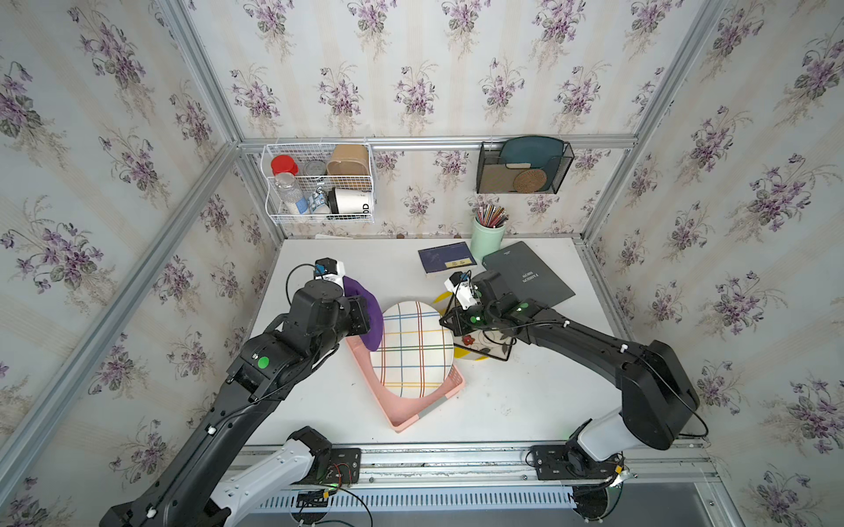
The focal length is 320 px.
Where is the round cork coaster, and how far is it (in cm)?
(528, 181), 99.6 cm
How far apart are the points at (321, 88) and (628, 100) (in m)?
0.854
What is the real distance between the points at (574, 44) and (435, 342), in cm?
83.1
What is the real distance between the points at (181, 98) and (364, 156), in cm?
44.2
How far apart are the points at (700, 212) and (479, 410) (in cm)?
73.7
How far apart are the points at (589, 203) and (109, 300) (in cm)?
134.7
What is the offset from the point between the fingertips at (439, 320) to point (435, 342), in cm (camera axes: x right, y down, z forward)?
-1.0, 5.8, 0.7
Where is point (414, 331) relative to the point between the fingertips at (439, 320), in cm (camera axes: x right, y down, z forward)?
-6.5, 3.4, 2.9
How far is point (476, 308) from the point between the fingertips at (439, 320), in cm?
13.5
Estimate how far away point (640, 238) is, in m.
1.002
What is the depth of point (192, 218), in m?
0.751
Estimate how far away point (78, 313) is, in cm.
54.2
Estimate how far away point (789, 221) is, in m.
0.603
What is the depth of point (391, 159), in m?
1.046
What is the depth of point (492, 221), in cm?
110.5
